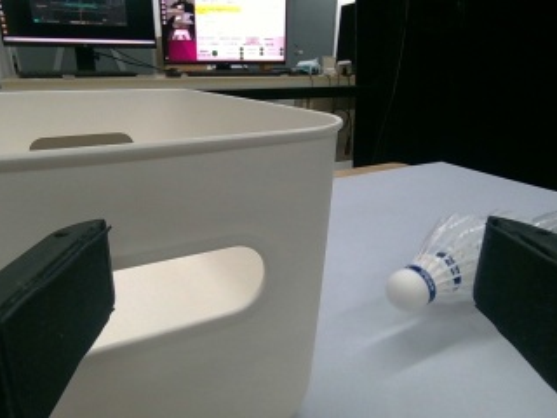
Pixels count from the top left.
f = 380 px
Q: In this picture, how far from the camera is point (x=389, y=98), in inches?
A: 60.2
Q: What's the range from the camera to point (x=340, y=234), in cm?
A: 40.7
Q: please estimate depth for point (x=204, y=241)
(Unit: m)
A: 0.119
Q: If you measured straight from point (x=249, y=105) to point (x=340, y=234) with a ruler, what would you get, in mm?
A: 219
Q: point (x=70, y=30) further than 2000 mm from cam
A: No.
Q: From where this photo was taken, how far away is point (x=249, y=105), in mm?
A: 224
